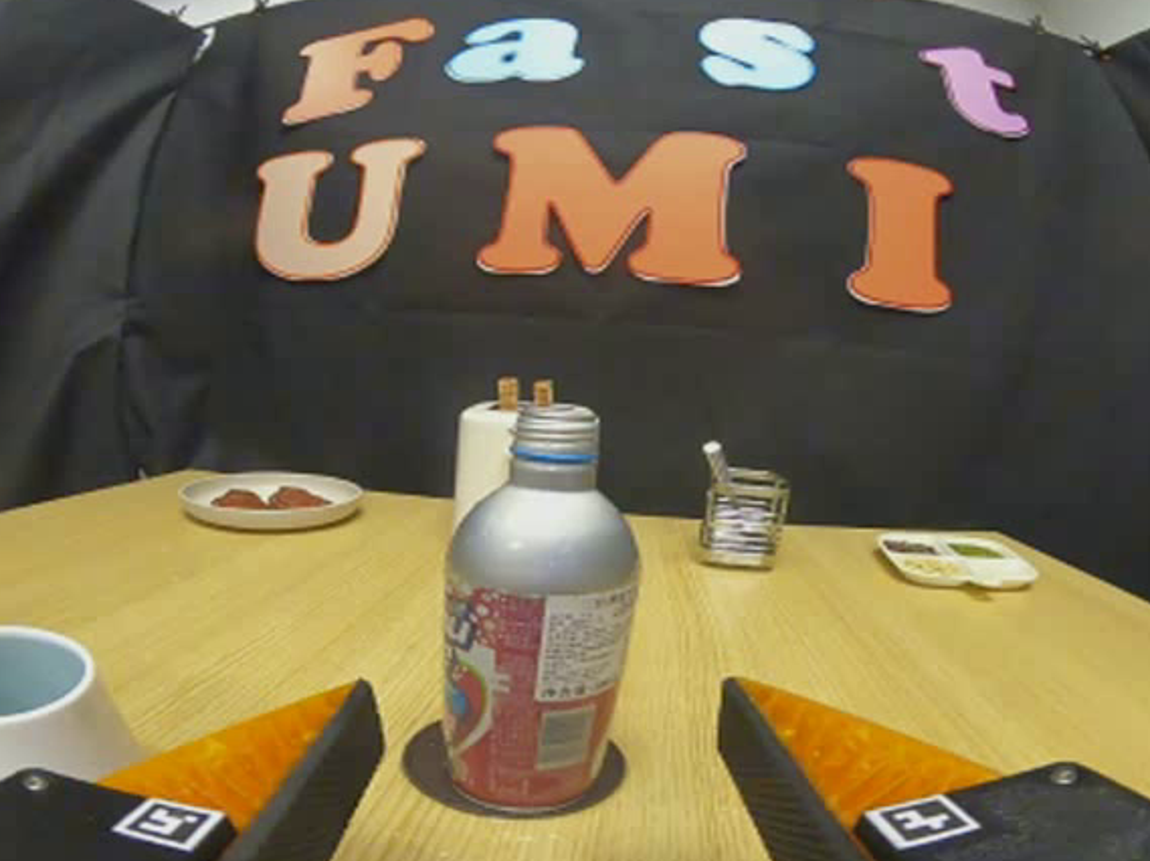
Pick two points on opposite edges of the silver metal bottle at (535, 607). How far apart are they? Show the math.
Real size ≈ 6.9 cm
Endpoints: (445, 606), (632, 609)
Apparent size = √((632 - 445)² + (609 - 606)²) = 187 px
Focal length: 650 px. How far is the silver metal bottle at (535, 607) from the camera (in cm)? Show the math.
Depth = focal length × real size / apparent size = 650 × 6.9 / 187 = 24.0 cm
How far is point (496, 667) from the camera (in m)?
0.223
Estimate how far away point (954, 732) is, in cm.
27.4
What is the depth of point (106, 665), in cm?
30.6
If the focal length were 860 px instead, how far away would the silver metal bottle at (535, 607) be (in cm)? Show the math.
Depth = focal length × real size / apparent size = 860 × 6.9 / 187 = 31.7 cm
